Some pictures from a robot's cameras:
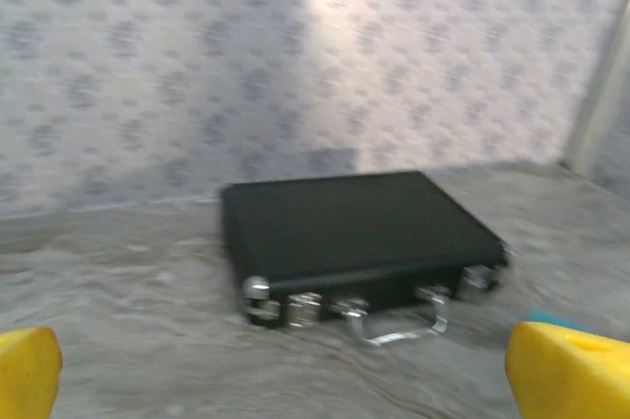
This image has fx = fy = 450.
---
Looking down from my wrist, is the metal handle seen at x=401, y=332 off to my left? Nope
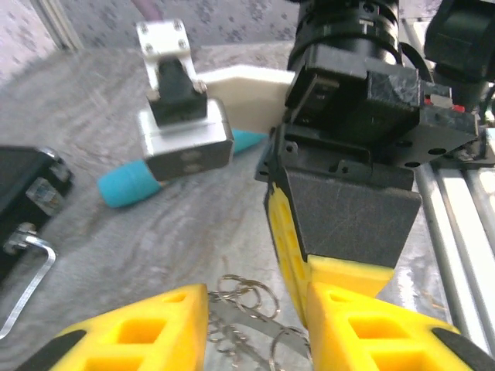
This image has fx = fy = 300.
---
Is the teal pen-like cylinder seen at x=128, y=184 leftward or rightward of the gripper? Left
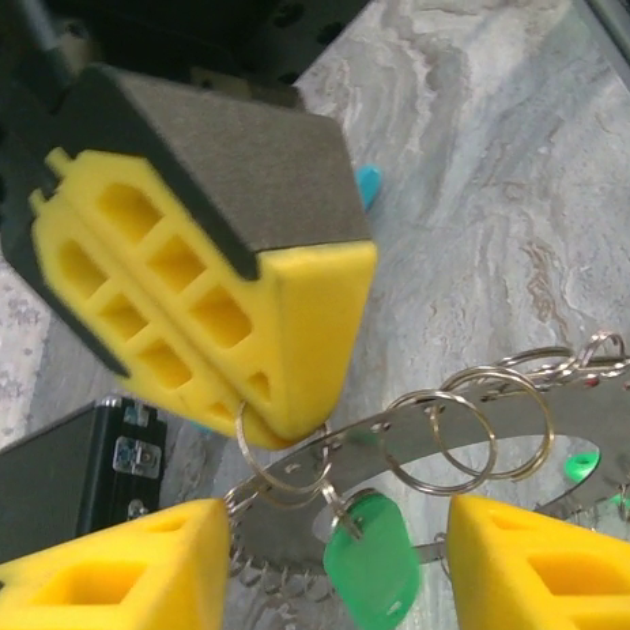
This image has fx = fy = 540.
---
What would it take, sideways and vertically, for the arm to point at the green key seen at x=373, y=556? Right by 0.3 inches, down by 0.9 inches
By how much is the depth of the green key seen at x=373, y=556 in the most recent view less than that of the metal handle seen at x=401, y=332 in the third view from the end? 13.0 inches
